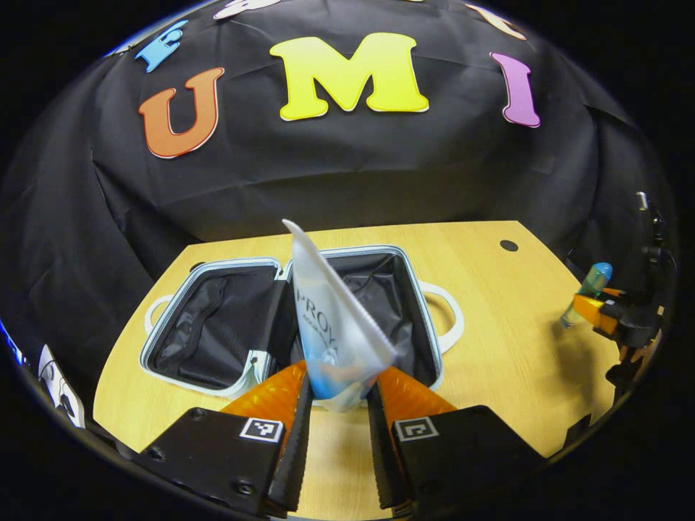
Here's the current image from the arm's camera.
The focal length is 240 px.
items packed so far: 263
> Please identify which of the spot at pixel (316,112) and the table seen at (519,347) is nearest the camera.
table seen at (519,347)
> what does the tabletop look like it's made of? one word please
wood
> I'd like the distance from the camera to the spot at pixel (341,375). I need it in millimetres. Just the number.
87
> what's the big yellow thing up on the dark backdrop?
it's a cut-out letter m.
> The spot at pixel (344,381) to the tube seen at (331,318), how far? I need it in millimetres. Just the number.
35
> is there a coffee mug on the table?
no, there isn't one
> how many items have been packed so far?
263 items have been packed so far.
